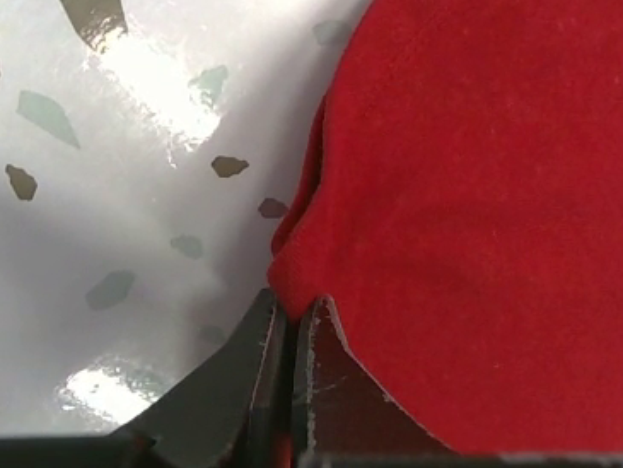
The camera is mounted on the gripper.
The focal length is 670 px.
the point at <369, 313> range from camera (centimeters)	19.6
the point at <205, 108> range from camera (centimeters)	15.1
the point at <246, 378> range from camera (centimeters)	9.5
the point at <369, 431> range from camera (centimeters)	7.7
the point at <183, 181> range from camera (centimeters)	15.3
